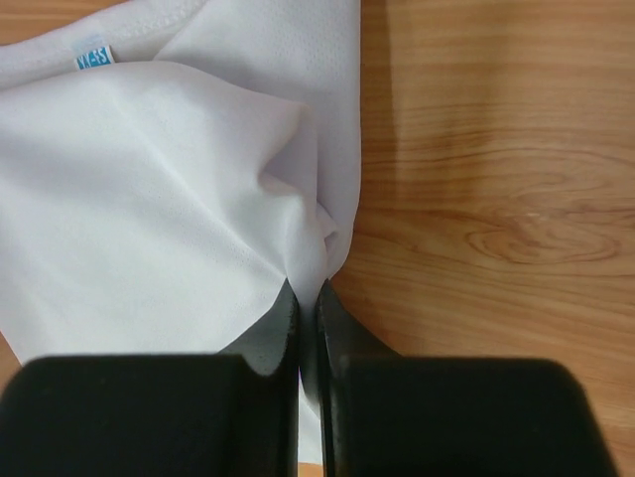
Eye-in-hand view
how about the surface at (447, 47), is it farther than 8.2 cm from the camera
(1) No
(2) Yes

(2) Yes

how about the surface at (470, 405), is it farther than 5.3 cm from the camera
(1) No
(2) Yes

(1) No

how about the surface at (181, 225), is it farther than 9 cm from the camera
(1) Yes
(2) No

(1) Yes

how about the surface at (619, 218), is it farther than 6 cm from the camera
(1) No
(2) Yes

(2) Yes

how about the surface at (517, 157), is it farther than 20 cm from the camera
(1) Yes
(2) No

(2) No

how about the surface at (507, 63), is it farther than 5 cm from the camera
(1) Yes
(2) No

(1) Yes

